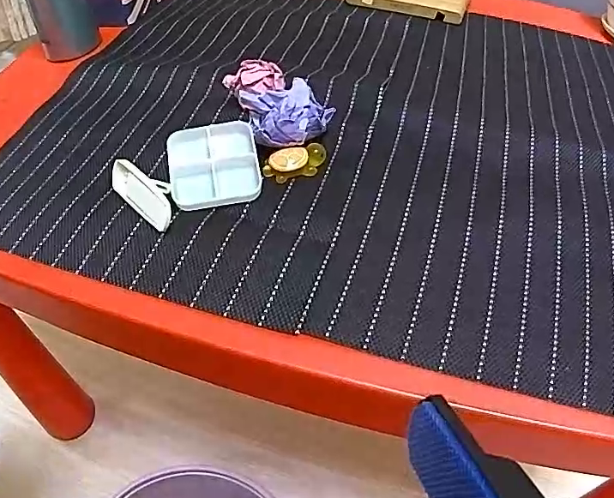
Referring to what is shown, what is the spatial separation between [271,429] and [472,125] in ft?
1.681

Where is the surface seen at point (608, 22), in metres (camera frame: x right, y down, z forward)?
(0.359, -0.252, 0.495)

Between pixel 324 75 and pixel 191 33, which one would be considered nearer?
pixel 324 75

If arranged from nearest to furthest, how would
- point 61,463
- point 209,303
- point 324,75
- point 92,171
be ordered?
point 209,303 → point 92,171 → point 324,75 → point 61,463

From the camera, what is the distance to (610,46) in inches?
19.02

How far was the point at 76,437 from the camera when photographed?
700mm

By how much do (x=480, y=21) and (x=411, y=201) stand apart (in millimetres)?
305

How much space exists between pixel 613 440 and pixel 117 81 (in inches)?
18.41

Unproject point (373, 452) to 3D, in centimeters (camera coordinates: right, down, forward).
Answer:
(10.0, 27.7, 69.2)

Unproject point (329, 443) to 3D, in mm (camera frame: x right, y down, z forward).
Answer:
(39, 268, 702)

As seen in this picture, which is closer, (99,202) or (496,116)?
(99,202)

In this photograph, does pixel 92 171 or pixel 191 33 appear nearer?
pixel 92 171

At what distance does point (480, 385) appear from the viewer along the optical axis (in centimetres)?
24.7

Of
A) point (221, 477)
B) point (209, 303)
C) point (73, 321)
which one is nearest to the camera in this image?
point (209, 303)

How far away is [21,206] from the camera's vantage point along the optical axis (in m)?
0.343

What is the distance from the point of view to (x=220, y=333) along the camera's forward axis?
27.1 centimetres

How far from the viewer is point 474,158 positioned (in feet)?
1.173

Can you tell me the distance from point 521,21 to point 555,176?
266 mm

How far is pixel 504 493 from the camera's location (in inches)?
3.25

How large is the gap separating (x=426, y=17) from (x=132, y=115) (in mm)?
319

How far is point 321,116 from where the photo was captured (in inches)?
14.13

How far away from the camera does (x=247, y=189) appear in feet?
1.076

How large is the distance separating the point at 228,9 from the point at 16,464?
2.313 feet
